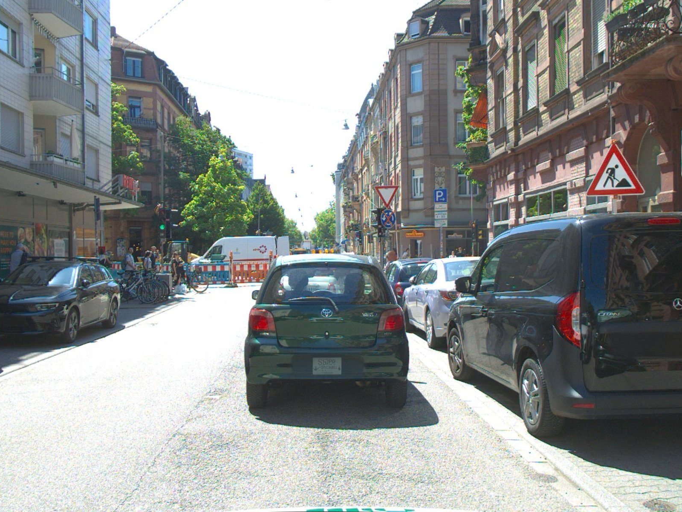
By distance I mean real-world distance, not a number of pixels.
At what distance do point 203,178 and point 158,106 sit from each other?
12.3m

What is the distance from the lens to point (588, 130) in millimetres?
16593

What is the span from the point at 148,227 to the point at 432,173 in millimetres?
26328

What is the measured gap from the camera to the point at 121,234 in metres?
58.6

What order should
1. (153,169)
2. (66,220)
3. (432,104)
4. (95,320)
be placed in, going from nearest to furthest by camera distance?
(95,320), (66,220), (432,104), (153,169)

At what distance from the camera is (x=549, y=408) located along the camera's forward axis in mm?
5979

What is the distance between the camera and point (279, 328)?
661cm

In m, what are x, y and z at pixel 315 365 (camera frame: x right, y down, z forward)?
(-0.24, 0.99, 6.54)

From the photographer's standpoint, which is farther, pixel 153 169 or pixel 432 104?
pixel 153 169

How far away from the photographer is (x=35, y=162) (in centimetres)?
2288

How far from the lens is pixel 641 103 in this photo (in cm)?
1315

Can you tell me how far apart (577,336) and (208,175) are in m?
55.7

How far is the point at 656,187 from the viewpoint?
1330 cm

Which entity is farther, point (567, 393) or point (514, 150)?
point (514, 150)

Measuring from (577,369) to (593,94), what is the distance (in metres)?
12.2

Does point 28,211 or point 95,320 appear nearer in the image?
point 95,320

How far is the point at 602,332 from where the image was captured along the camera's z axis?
542cm

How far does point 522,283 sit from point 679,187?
26.9 ft

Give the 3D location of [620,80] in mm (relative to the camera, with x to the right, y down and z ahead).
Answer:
(5221, -3113, 12961)

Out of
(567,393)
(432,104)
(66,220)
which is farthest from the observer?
(432,104)

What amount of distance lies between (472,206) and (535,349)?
4299cm

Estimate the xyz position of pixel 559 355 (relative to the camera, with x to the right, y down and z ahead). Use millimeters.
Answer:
(1803, 779, 5723)

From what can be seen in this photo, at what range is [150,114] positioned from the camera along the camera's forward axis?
60.1m
